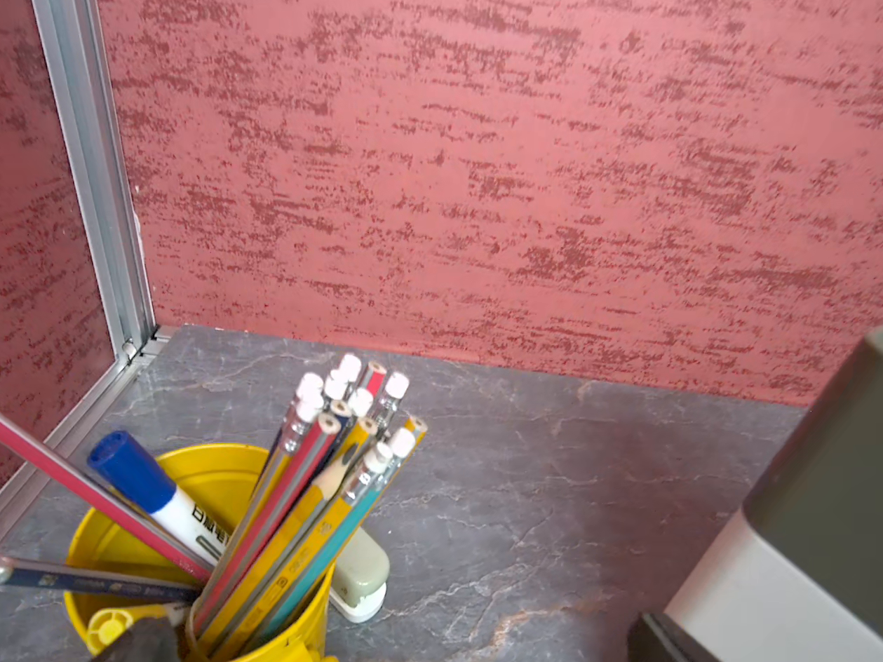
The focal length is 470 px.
Starting from the middle of the photo, should the arm slide right or left to touch the blue-capped marker at <120, 457>?
[A] right [B] left
[B] left
Pulling the blue-capped marker at <120, 457> to centre it in the picture: is the leading edge its right or left side?
[A] left [B] right
[B] right
